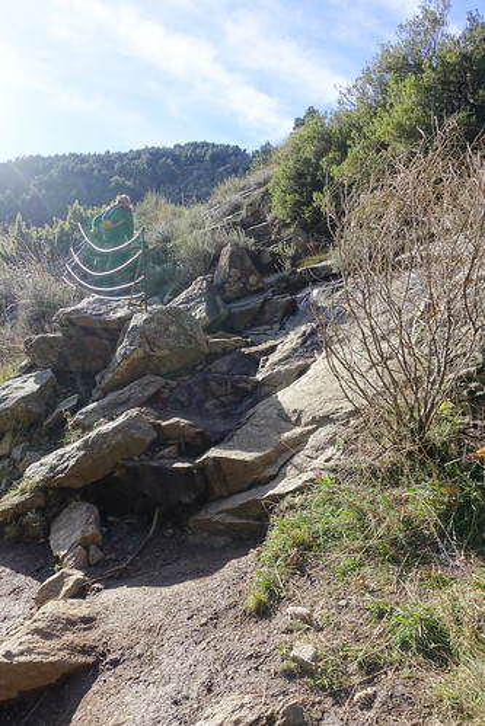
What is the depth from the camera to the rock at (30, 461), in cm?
594.5
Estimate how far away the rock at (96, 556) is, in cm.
447.7
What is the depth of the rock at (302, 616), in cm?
291.1
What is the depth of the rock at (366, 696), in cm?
233.8
